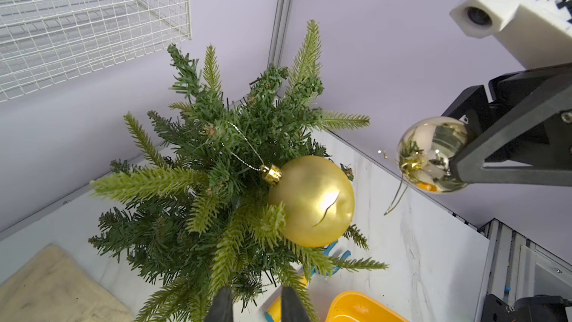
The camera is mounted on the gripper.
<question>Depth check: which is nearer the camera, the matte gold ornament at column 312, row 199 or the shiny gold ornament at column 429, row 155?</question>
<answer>matte gold ornament</answer>
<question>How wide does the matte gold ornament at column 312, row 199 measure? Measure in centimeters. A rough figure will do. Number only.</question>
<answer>5</answer>
